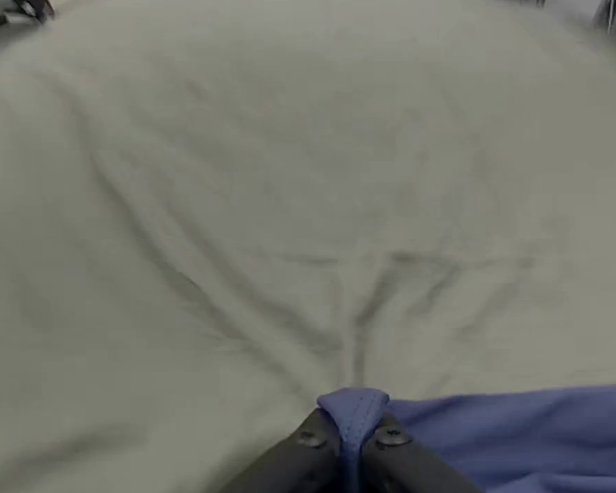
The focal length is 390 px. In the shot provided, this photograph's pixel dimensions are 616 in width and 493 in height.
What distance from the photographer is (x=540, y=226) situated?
25.4 centimetres

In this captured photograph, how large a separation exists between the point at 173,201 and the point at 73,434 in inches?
5.75

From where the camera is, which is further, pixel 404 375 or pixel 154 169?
pixel 154 169

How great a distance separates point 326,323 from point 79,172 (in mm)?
200

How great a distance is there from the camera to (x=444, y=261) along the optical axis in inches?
8.91

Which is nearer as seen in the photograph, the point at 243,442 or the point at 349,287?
the point at 243,442

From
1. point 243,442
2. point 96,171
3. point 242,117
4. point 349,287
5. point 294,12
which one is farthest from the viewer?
point 294,12

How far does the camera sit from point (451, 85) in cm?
37.4

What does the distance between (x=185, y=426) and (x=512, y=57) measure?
580 millimetres

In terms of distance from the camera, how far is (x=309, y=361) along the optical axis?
0.597 feet

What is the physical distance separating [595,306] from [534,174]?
129 mm

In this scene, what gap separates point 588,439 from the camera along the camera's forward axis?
0.142m

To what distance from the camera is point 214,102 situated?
1.018 ft

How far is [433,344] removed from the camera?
0.193 meters

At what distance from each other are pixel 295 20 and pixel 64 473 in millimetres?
506

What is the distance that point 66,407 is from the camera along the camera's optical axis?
15.4 centimetres

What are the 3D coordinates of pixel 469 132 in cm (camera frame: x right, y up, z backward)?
(14.2, 10.1, -31.9)

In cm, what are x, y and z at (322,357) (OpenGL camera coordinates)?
(0.6, -5.3, -18.4)

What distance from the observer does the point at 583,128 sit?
1.195ft

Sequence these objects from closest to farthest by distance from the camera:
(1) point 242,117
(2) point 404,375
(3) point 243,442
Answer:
(3) point 243,442 < (2) point 404,375 < (1) point 242,117

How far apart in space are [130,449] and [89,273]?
9.9 cm

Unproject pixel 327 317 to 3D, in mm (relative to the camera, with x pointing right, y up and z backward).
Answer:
(9, -36, -197)

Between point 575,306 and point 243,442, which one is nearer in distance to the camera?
point 243,442
